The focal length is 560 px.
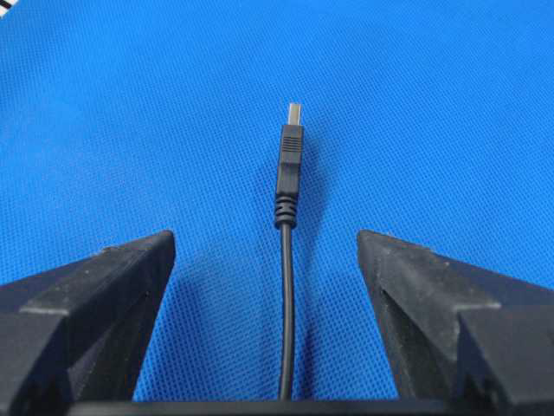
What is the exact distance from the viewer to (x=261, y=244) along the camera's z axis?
7.15 inches

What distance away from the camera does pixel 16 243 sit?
0.181 metres

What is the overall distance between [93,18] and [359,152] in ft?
0.425

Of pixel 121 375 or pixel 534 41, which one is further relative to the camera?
pixel 534 41

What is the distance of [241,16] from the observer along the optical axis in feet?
0.795

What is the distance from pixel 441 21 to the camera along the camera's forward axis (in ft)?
0.790

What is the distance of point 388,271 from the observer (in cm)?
13.9

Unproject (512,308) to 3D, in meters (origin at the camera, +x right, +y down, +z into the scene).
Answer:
(0.040, 0.016, 0.095)

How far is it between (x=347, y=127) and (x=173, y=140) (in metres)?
0.064

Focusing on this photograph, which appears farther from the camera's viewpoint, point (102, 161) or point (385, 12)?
point (385, 12)

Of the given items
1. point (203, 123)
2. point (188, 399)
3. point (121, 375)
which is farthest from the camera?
point (203, 123)

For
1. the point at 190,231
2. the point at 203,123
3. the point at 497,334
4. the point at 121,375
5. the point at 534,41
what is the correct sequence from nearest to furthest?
1. the point at 497,334
2. the point at 121,375
3. the point at 190,231
4. the point at 203,123
5. the point at 534,41

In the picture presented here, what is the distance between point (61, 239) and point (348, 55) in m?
0.132

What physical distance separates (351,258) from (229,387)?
5.5cm

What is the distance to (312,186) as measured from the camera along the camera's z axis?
19.4cm

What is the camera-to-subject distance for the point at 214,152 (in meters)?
0.202

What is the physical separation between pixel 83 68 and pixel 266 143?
8.2 centimetres

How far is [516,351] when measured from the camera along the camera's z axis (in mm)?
81

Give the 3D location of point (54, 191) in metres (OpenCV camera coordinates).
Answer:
(-0.075, -0.008, 0.192)

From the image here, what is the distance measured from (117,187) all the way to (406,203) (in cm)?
9.9

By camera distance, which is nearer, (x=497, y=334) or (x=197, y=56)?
(x=497, y=334)

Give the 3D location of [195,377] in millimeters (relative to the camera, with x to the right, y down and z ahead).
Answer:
(-22, 46, 159)

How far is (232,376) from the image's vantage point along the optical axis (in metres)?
0.159
